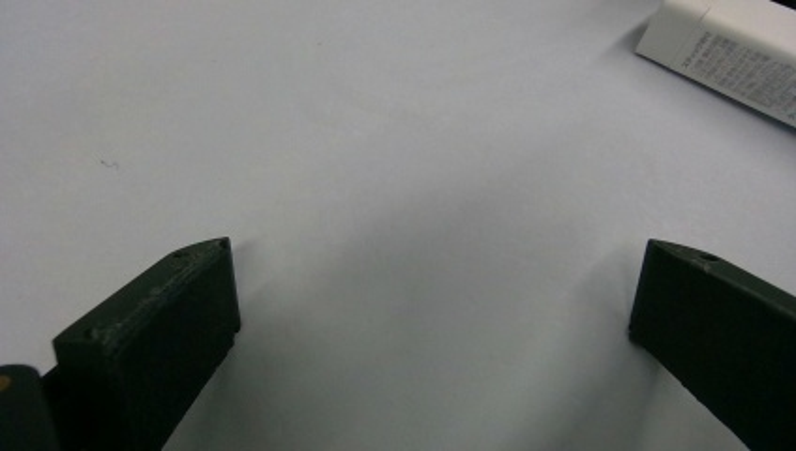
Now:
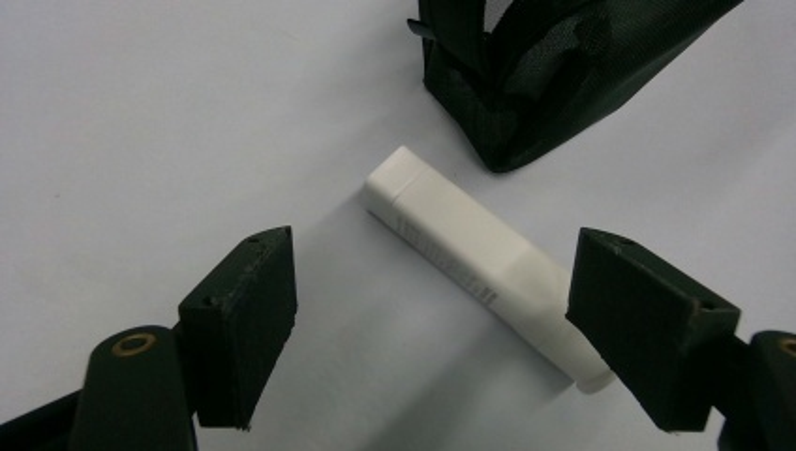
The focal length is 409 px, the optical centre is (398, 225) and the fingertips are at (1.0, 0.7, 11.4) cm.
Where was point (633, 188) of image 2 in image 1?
out of view
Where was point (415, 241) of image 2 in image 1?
[712, 69]
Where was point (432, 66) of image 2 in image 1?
out of view
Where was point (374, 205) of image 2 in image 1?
[660, 40]
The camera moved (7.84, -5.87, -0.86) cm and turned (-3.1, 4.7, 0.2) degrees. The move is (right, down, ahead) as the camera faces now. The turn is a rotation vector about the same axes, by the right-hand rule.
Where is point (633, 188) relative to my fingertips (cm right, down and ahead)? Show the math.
Match in image 1: out of view, so can't triangulate
Estimated depth ≈ 15.5 cm
Right of the camera = (x - centre x) · depth / focal length = (633 - 398) · 15.5 / 409 = 8.9 cm
Down from the camera = (y - centre y) · depth / focal length = (188 - 225) · 15.5 / 409 = -1.4 cm
Offset = (right, down, depth) - fingertips = (8.9, -1.4, 15.5) - (1.0, 0.7, 11.4) = (7.9, -2.1, 4.1) cm
If I closed now, would that point be between the fingertips? no
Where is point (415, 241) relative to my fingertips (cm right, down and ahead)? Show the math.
Match in image 1: (712, 69)
Lens distortion: small
Corrected for the turn = (712, 69) rotated by (3.1, -4.7, -0.2) degrees = (667, 52)
Disparity in x = 667 - 415 = 252 px
Pixels from centre = 667 - 398 = 269 px
Depth = (focal length · move right - pixels from centre · move ahead) / disparity = (409 · 7.84 - 269 · (-0.86)) / 252 = (3206.56 - (-231.34)) / 252 = 3437.9 / 252 = 13.6 cm
Right of the camera = (x - centre x) · depth / focal length = (415 - 398) · 13.6 / 409 = 0.6 cm
Down from the camera = (y - centre y) · depth / focal length = (241 - 225) · 13.6 / 409 = 0.5 cm
Offset = (right, down, depth) - fingertips = (0.6, 0.5, 13.6) - (1.0, 0.7, 11.4) = (-0.4, -0.2, 2.2) cm
If I closed now, would that point be between the fingertips? no
